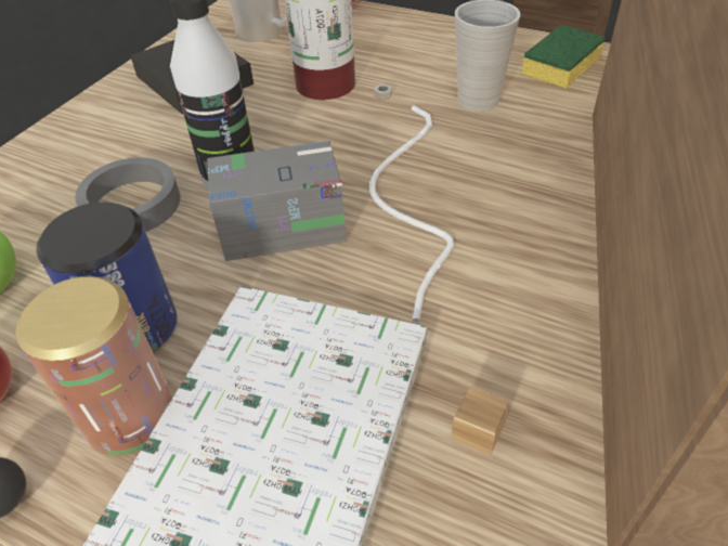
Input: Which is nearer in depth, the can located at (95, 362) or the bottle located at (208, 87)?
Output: can
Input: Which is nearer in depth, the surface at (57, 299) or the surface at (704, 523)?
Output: surface at (704, 523)
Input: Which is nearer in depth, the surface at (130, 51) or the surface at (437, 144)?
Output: surface at (437, 144)
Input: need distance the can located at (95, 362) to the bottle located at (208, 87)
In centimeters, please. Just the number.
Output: 28.9
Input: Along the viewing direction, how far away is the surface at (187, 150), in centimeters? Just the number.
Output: 70.8
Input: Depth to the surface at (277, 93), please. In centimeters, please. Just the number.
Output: 78.5
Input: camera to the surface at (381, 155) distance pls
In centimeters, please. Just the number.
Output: 68.6
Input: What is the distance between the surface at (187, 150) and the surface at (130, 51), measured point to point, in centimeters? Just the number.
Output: 201.7
